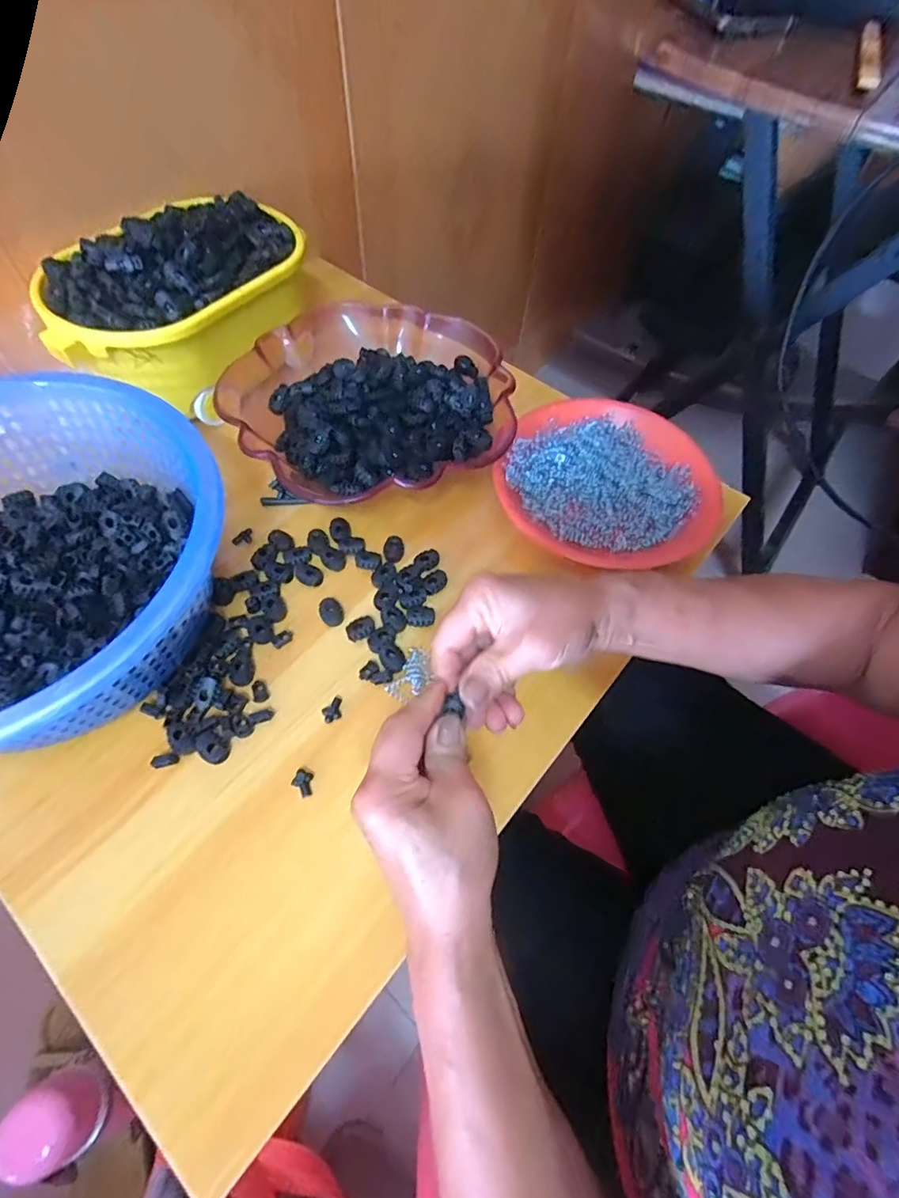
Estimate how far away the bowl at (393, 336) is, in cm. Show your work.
Edges: (216, 418), (502, 358)
True span: about 27.6 cm
Span in the image = sqrt((502 - 216)^2 + (418 - 358)^2) = 292 px
Focal length: about 520 px
Depth = focal length * true span / span in the image = 520 * 27.6 / 292 = 49.2 cm
